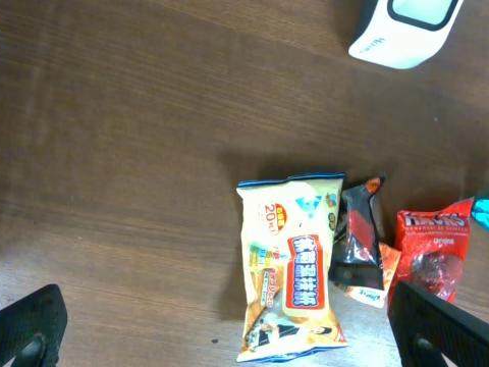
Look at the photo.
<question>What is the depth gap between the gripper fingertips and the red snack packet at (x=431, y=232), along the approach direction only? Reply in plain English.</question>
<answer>Along where the gripper points, the separation between its tips and the red snack packet at (x=431, y=232) is 0.264 m.</answer>
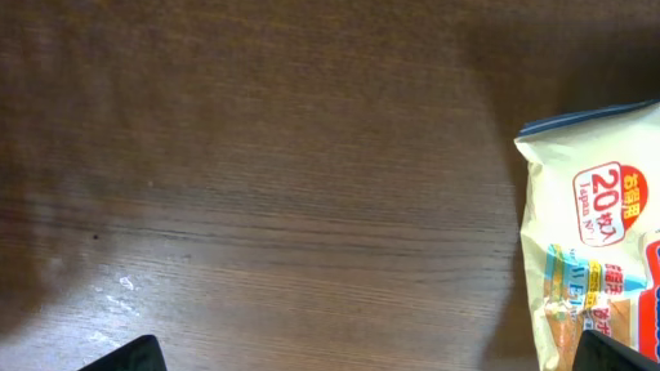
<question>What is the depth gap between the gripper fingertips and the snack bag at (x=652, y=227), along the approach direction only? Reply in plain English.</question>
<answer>Along where the gripper points, the separation between its tips and the snack bag at (x=652, y=227) is 0.097 m.</answer>
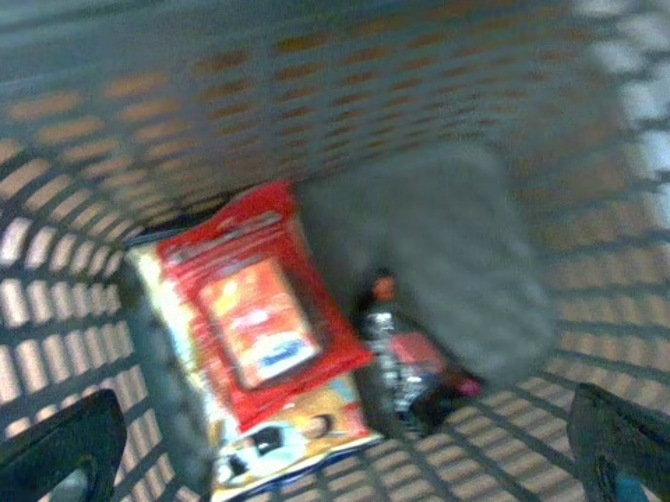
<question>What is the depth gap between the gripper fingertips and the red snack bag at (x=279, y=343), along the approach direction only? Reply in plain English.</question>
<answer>Along where the gripper points, the separation between its tips and the red snack bag at (x=279, y=343) is 0.199 m.</answer>
